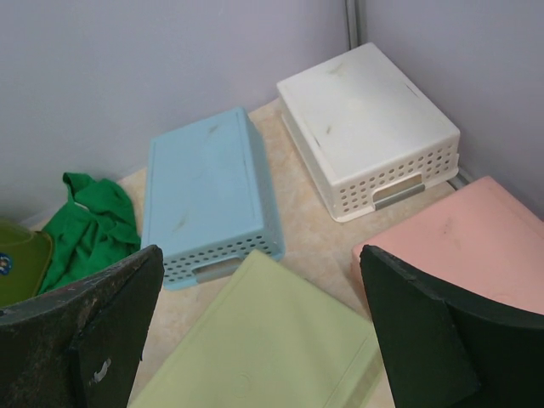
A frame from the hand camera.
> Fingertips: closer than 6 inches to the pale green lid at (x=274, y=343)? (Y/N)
N
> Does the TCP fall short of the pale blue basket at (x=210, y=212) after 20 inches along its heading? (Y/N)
N
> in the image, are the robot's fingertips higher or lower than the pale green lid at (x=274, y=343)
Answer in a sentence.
In the image, the robot's fingertips appear higher than the pale green lid at (x=274, y=343).
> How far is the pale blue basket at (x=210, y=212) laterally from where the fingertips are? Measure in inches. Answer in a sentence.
To line the gripper up with the pale blue basket at (x=210, y=212), it needs to move 3.4 inches left.
